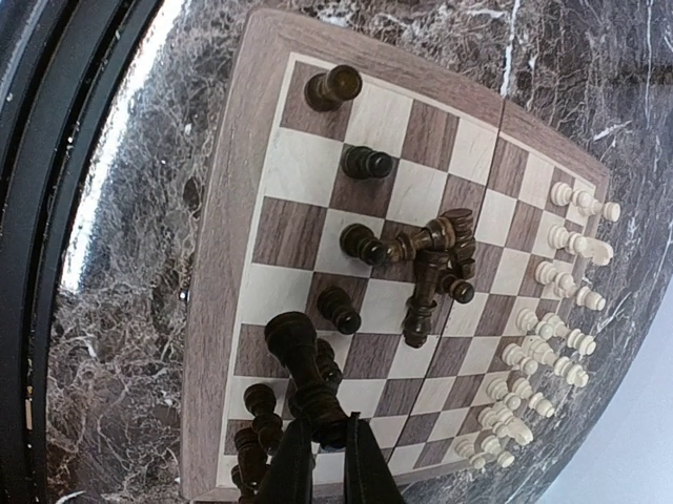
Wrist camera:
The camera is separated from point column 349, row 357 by 0.19 m.
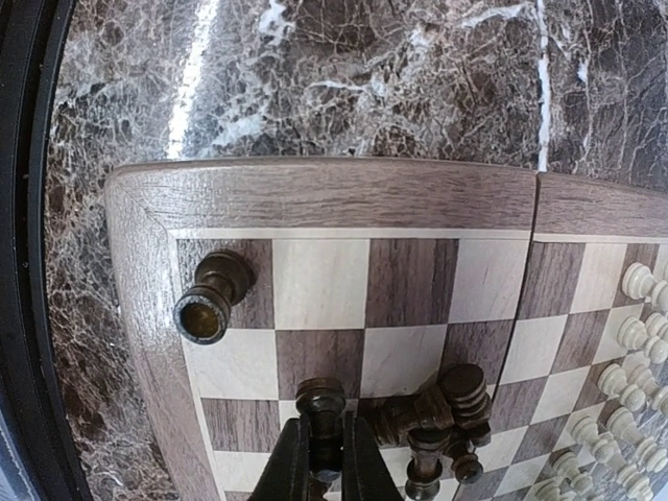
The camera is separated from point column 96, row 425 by 0.15 m.
